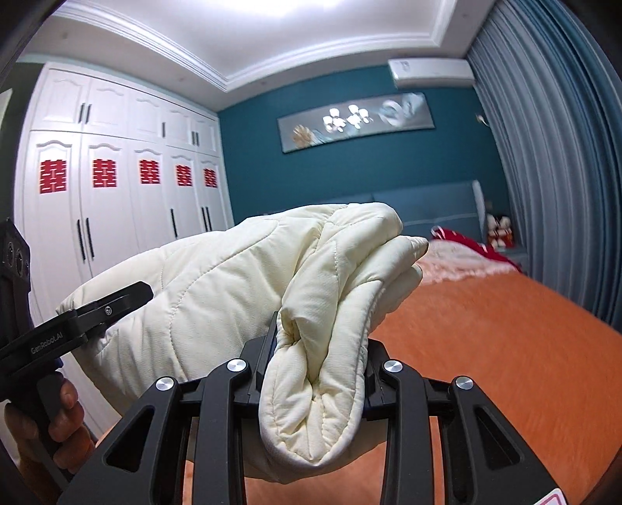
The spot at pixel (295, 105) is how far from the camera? 6.7 feet.
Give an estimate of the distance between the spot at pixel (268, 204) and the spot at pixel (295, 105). 3.5 feet.
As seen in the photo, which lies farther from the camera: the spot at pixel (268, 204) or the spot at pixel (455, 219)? The spot at pixel (268, 204).
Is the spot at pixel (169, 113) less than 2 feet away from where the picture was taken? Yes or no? No.
